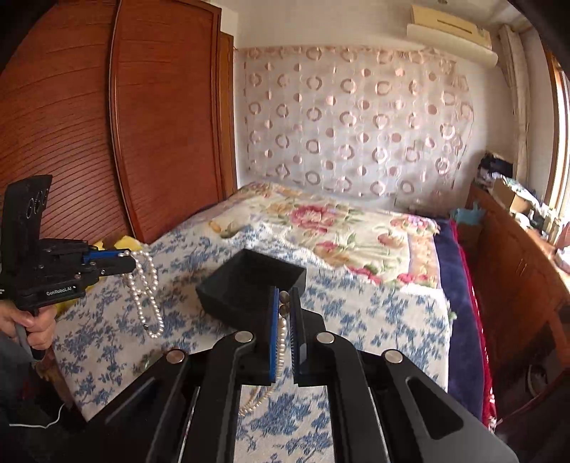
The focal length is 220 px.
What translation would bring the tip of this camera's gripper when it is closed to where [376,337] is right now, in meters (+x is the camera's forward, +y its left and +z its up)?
(0.163, -0.140, -0.112)

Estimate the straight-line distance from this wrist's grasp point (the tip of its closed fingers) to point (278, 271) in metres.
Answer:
0.249

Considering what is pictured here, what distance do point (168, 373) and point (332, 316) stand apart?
12.27 inches

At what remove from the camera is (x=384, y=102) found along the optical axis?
1.499 meters

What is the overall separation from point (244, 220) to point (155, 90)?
0.867m

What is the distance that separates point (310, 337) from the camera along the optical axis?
0.272ft

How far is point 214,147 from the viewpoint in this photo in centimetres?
130.4

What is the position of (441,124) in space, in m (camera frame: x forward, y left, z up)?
(1.346, -1.374, 1.013)

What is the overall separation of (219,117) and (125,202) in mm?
827

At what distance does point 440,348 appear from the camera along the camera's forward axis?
0.825 ft

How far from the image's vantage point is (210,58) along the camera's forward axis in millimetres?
957

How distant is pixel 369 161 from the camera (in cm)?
184.7

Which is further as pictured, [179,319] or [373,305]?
[373,305]

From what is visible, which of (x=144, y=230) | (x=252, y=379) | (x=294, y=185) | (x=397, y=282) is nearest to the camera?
(x=252, y=379)

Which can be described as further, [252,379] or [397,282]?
[397,282]

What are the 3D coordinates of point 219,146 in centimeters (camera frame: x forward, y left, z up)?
(133.7, 43.0, 63.3)

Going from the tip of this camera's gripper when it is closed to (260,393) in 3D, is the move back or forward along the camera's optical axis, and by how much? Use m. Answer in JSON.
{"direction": "forward", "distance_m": 0.097}

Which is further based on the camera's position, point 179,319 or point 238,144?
point 238,144

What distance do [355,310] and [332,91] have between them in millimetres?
1991

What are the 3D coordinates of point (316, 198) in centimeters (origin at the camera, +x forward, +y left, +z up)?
(146.6, -22.2, 28.7)

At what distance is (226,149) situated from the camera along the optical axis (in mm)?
2146

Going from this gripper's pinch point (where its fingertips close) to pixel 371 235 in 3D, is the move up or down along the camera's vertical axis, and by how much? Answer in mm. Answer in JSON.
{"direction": "up", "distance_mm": 64}

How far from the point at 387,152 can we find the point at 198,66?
167.7cm

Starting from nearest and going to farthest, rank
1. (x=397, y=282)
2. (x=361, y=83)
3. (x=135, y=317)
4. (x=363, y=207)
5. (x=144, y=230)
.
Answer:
(x=135, y=317) → (x=397, y=282) → (x=144, y=230) → (x=363, y=207) → (x=361, y=83)

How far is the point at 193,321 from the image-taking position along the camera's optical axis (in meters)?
0.320

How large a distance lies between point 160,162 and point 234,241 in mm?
592

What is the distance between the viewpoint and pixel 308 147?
2015mm
